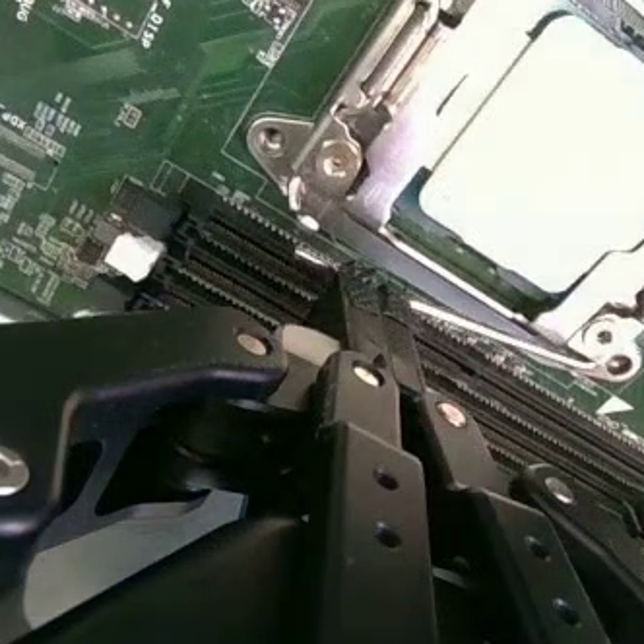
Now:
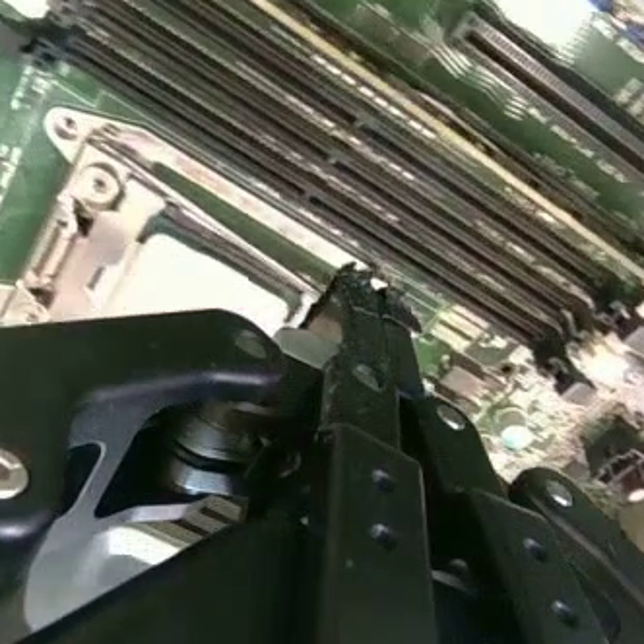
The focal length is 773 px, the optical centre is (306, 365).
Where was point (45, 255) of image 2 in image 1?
[383, 60]
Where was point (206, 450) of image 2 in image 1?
moved
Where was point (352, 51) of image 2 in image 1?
out of view
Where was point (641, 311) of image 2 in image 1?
out of view
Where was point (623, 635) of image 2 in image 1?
on the gripper
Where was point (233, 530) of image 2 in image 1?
on the gripper
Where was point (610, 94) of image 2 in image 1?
out of view
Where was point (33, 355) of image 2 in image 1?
on the gripper
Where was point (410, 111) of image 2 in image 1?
out of view
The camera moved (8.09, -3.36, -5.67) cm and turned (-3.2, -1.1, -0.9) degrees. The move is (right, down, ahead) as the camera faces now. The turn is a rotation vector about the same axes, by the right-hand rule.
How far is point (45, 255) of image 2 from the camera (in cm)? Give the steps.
In image 1: (383, 60)
Lens distortion: small
Corrected for the turn = (383, 60) rotated by (3.2, 1.1, 0.9) degrees = (405, 10)
Shift in x = 405 − 45 = 360 px
Pixels from centre = 405 − 306 = 99 px
Depth = (focal length × move right − pixels from centre × move ahead) / shift = (773 × 8.09 − 99 × (-5.67)) / 360 = (6253.57 − (-561.33)) / 360 = 6814.9 / 360 = 18.9 cm
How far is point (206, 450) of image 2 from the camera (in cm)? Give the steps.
In image 1: it moved, so can't triangulate
Estimated depth ≈ 10.8 cm
